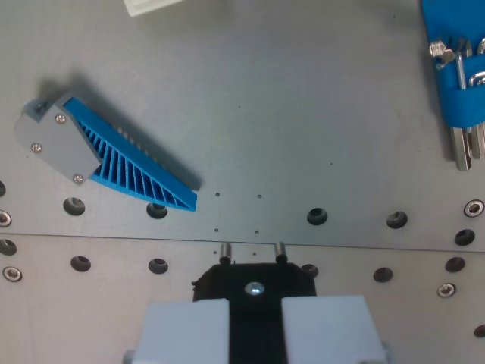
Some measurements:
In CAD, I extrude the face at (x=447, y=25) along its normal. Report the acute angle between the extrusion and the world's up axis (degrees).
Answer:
11°
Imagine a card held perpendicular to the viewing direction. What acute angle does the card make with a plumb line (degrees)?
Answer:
63°
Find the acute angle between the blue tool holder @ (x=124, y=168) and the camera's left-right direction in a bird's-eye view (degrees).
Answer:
44°
